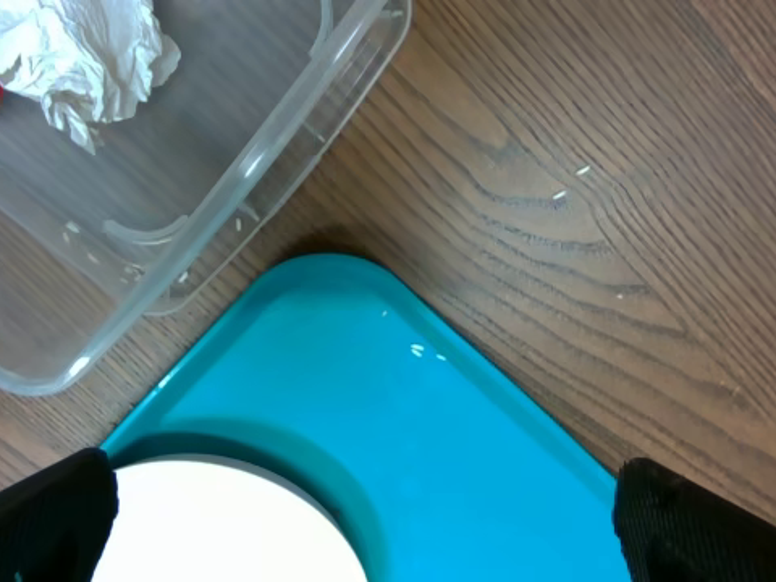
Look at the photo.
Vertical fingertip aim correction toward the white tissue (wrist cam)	up
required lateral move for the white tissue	left
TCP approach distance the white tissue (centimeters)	13
